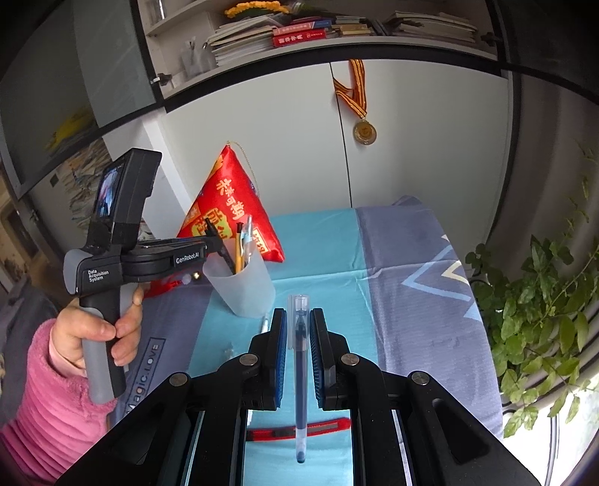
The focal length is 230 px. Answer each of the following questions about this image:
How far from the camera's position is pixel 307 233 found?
1.407 feet

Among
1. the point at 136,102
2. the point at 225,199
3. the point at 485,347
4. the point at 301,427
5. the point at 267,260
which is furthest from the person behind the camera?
the point at 136,102

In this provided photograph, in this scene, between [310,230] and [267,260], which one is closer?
[267,260]

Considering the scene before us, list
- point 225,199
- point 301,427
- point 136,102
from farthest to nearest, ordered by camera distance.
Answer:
point 136,102, point 225,199, point 301,427

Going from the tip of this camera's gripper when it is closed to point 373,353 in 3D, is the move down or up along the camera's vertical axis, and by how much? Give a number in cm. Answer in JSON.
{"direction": "down", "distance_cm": 7.8}

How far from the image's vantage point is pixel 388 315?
0.27m

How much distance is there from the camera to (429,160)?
0.53m

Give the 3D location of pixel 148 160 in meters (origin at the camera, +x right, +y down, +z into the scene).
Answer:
(-0.110, -0.071, 0.135)

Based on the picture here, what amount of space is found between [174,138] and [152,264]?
2.141ft

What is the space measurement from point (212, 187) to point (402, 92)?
0.50 m

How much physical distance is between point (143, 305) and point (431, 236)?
55.1 centimetres

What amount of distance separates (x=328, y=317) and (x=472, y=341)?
0.20 meters

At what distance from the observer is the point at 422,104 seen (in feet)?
1.41

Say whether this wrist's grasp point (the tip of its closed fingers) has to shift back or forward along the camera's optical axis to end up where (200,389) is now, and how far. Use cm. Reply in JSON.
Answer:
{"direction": "back", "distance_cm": 6.3}

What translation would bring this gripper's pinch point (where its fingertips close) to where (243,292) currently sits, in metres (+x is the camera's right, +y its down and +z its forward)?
(-0.067, 0.008, 0.145)

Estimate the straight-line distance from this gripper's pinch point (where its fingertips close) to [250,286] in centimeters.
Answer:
15.6

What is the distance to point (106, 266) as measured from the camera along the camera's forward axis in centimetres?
11.3

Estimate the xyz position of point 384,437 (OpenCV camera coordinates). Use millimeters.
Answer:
(22, 46, 42)

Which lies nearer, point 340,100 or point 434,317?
point 434,317

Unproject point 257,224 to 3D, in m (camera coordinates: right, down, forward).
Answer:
(-0.063, -0.049, 0.360)

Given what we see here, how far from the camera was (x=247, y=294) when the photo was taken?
0.28 m

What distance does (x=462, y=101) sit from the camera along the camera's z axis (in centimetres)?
38.3

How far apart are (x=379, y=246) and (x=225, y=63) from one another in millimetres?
634

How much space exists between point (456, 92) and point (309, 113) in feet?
1.33

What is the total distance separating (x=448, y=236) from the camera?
695 millimetres

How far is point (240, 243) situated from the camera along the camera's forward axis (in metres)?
0.29

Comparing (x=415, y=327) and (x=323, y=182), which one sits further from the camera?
(x=323, y=182)
